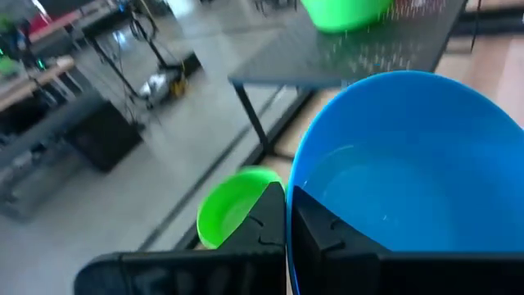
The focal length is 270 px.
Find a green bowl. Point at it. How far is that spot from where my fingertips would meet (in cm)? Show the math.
Where the fingertips would meet: at (288, 196), depth ≈ 11.0 cm
Green bowl: at (226, 206), depth ≈ 37.7 cm
Ahead = object depth − fingertip depth = 37.7 − 11.0 = 26.7 cm
Right of the fingertips ≈ -6.4 cm
Down from the fingertips ≈ 6.1 cm
Distance = √(ahead² + right² + down²) = √(26.7² + (-6.4)² + 6.1²) = 28.1 cm
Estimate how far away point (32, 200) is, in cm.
246.5
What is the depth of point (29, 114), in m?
2.39
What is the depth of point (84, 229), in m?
1.90
